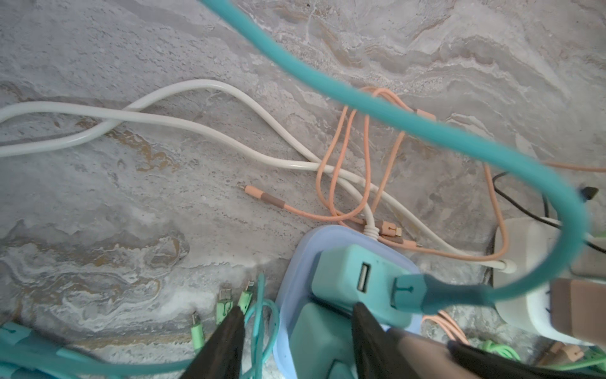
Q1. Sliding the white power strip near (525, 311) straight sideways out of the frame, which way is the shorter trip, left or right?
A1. Right.

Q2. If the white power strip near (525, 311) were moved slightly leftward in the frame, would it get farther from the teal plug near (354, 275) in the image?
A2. No.

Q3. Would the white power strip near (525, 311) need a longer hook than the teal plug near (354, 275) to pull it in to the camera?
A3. Yes.

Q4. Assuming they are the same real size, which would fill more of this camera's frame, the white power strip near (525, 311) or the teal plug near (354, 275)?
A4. The teal plug.

